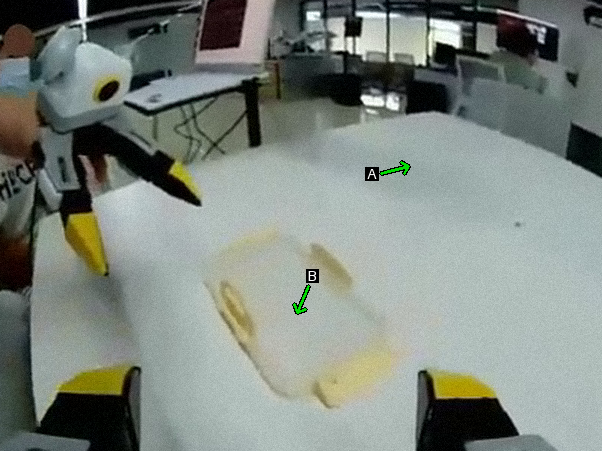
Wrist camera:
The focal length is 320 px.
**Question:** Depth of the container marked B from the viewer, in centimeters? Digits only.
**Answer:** 27.2

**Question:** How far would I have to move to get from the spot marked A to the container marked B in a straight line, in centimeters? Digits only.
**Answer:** 40.4

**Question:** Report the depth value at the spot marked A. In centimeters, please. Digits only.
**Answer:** 56.8

